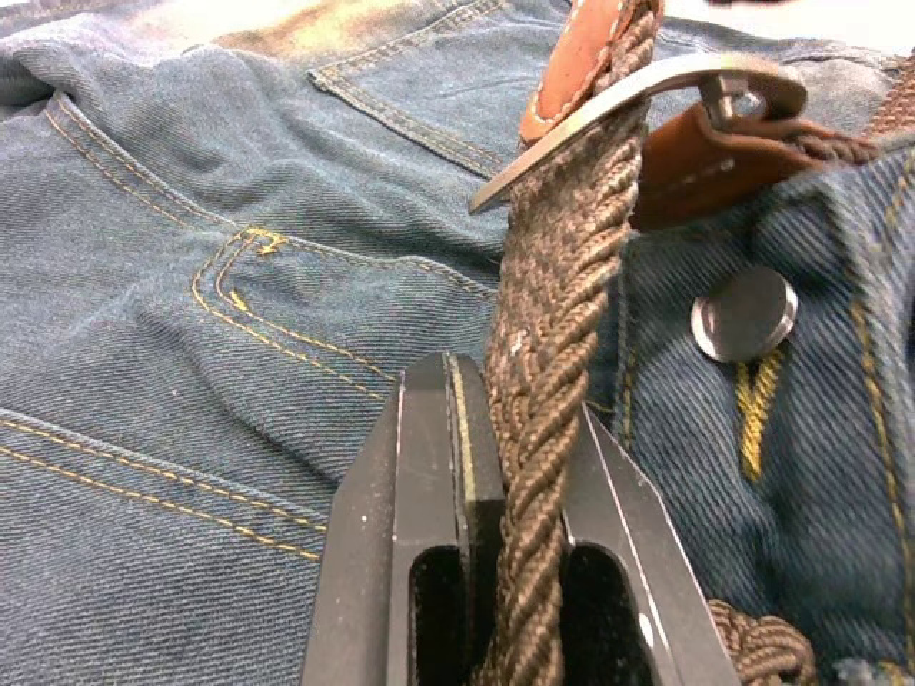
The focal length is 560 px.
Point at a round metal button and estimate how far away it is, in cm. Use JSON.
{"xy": [744, 312], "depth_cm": 8.6}
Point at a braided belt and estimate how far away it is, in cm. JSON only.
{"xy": [549, 359], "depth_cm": 6.3}
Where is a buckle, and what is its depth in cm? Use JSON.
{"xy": [658, 80], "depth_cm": 6.7}
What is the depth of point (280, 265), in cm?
15.6
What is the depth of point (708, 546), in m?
0.081
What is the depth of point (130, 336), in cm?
14.1
